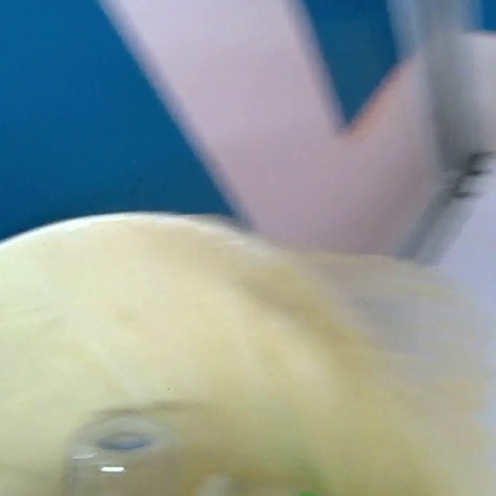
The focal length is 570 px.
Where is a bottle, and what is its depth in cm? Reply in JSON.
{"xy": [124, 459], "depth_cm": 31.4}
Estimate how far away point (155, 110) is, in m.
0.300
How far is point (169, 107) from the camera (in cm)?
30.6
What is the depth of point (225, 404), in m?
0.296
